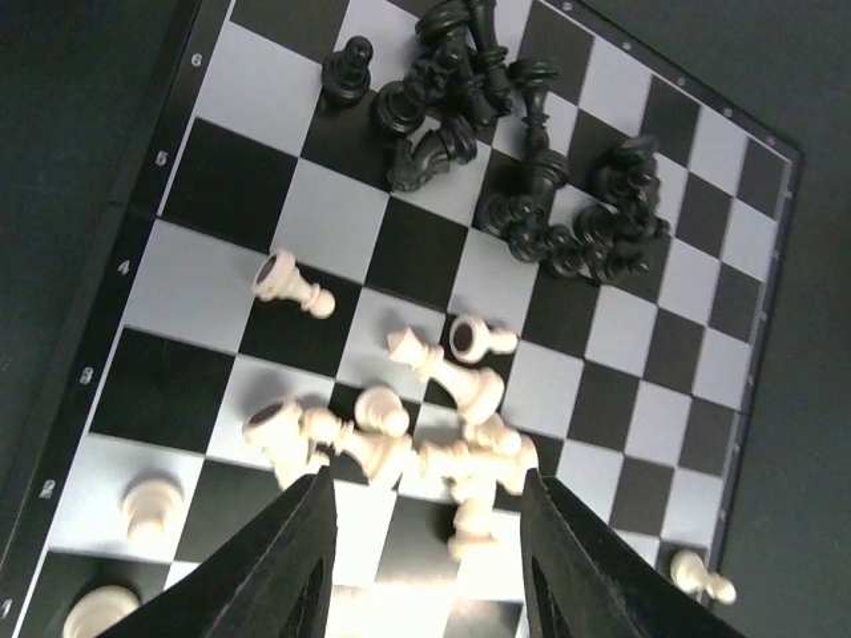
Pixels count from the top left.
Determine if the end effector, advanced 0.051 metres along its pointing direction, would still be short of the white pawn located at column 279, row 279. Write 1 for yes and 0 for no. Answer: 1
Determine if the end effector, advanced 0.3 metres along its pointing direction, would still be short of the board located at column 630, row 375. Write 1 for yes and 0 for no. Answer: 0
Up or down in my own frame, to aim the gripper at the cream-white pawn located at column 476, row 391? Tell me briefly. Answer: Go down.
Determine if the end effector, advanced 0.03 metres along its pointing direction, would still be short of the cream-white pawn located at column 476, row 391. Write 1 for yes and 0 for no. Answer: 1
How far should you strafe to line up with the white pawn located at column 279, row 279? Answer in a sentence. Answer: Centering the tool tip on the white pawn located at column 279, row 279 calls for a sideways translation of 1.7 inches to the left.
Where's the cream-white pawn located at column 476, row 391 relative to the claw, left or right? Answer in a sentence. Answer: Relative to the gripper, the cream-white pawn located at column 476, row 391 is on the right.
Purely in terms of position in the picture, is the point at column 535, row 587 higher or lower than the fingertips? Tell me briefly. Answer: The point at column 535, row 587 is lower in the picture.
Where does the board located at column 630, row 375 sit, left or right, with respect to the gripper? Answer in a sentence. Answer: With respect to the fingers, the board located at column 630, row 375 is located on the right.
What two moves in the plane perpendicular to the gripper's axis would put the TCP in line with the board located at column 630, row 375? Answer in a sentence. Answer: Move the gripper 3.2 inches to the right and 1.7 inches down.
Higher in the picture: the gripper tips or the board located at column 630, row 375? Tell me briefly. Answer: The board located at column 630, row 375 is higher in the picture.
